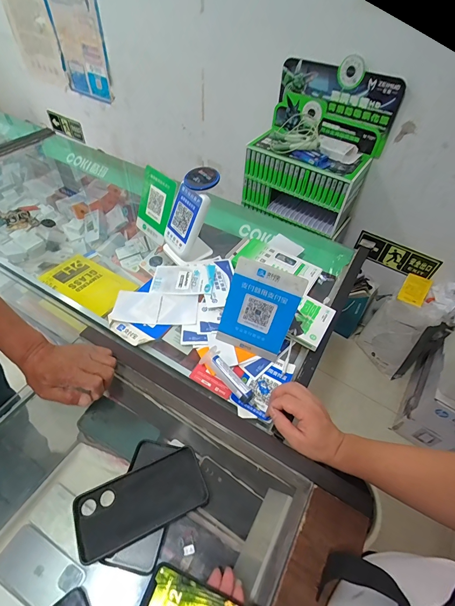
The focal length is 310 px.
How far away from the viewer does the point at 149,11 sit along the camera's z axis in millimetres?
1294

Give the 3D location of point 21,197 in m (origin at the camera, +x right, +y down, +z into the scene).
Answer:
(-0.821, -0.422, 1.222)

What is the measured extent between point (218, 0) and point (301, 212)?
800mm

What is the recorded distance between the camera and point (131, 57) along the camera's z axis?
1469mm

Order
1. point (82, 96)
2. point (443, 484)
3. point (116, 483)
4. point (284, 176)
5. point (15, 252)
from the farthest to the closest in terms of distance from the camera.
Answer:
point (82, 96) → point (284, 176) → point (15, 252) → point (116, 483) → point (443, 484)

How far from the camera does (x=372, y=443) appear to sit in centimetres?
44.7

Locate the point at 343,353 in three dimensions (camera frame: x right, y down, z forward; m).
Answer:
(0.622, 0.270, 1.642)

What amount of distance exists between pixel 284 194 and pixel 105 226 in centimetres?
71.3

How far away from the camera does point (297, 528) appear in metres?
0.41

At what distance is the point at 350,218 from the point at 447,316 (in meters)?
0.61

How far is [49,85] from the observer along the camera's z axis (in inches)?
74.25

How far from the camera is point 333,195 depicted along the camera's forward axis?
3.791 ft

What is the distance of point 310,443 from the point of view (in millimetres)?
447

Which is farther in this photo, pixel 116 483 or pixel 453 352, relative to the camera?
pixel 453 352

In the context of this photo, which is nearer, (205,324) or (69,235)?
(205,324)

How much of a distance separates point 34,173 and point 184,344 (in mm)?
1210

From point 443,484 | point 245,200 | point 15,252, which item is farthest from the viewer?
point 245,200

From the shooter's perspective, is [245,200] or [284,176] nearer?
[284,176]

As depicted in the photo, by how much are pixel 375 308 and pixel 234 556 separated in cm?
141.4

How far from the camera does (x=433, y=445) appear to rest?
1.28 metres

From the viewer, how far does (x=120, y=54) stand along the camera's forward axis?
1486 mm

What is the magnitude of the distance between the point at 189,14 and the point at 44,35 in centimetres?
101.0

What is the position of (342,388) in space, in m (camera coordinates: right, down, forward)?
(0.569, 0.422, 1.515)
